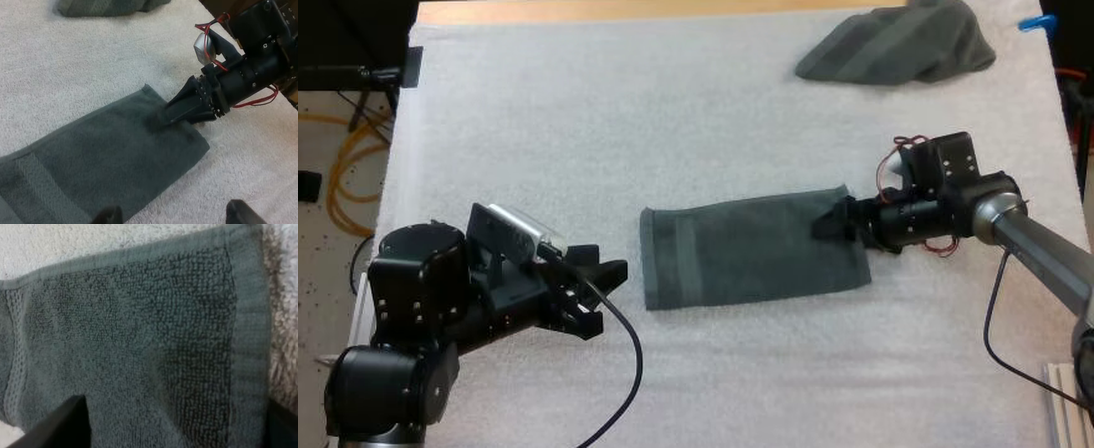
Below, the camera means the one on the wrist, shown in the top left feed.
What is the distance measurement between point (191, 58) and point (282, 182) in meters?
0.26

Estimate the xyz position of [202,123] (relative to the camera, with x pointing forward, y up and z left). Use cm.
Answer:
(49.3, -1.7, -8.0)

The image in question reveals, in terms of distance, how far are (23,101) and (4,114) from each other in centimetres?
2.8

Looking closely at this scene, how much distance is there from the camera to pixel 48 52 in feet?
1.47

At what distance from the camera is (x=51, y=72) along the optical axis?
1.426ft

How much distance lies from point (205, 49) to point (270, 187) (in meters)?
0.23

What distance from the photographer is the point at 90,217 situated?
1.152 feet

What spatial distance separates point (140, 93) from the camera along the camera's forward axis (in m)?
0.49

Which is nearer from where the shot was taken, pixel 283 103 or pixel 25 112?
pixel 25 112

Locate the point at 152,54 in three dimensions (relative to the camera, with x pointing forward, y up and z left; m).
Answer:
(0.553, 0.096, -0.005)

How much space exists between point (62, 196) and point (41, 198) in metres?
0.02

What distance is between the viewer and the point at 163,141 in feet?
1.44

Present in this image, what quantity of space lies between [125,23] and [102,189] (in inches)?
12.35

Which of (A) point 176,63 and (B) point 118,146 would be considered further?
(A) point 176,63

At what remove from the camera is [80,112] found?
0.42m

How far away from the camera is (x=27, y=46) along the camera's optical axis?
1.433 ft

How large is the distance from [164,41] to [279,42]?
0.24 metres

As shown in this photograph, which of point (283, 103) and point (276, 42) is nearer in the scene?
point (276, 42)

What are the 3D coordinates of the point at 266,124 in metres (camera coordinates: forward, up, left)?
(0.556, -0.022, -0.200)

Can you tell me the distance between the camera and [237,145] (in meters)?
0.50

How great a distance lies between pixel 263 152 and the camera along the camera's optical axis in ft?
1.72
